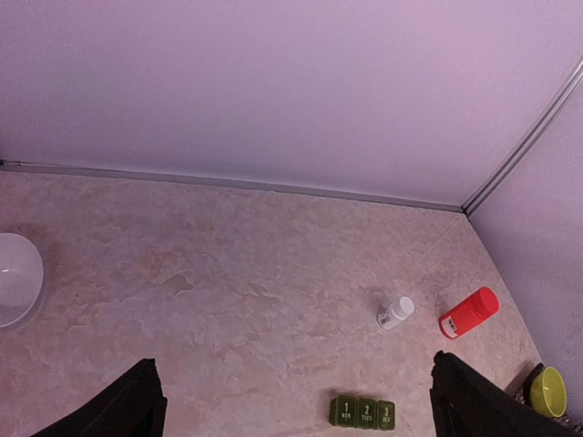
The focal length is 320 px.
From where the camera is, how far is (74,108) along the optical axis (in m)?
0.399

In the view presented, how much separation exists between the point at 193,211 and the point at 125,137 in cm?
17.3

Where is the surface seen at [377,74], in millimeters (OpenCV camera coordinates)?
(143, -244, 492)

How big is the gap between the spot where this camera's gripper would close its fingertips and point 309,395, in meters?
0.321

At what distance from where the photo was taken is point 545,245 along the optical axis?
2.175ft

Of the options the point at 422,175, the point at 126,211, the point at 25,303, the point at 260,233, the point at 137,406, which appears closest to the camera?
the point at 137,406

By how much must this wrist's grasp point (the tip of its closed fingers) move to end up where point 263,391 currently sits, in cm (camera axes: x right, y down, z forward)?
(-3.6, 15.7, 25.4)

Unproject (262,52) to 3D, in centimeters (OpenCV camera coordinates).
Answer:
(-4.3, -24.1, 42.2)

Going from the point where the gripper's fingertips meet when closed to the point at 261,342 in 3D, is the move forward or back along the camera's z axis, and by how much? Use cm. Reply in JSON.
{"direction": "forward", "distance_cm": 29.7}

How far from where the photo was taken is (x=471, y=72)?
0.518 metres

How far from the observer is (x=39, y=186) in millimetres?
397

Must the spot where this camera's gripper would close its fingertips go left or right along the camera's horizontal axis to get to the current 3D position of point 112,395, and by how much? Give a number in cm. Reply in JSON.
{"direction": "left", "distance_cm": 4.9}

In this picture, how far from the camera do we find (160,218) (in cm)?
45.8

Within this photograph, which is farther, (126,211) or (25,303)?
(126,211)

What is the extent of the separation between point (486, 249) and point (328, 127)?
2.084 feet

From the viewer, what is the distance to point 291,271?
486 mm

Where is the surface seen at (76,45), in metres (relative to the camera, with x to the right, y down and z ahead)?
(-0.297, -0.240, 0.328)

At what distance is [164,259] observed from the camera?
16.40 inches

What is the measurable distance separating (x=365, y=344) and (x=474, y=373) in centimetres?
40.2

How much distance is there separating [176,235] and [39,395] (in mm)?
292

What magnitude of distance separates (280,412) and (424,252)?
0.461 m

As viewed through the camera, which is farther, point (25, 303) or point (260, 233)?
point (260, 233)

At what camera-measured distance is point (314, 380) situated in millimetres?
381

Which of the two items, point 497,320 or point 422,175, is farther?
point 422,175

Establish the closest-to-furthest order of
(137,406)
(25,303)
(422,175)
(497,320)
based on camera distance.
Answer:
(137,406) → (25,303) → (497,320) → (422,175)

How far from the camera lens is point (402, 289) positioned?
54.9 cm

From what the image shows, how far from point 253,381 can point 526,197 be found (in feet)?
2.714
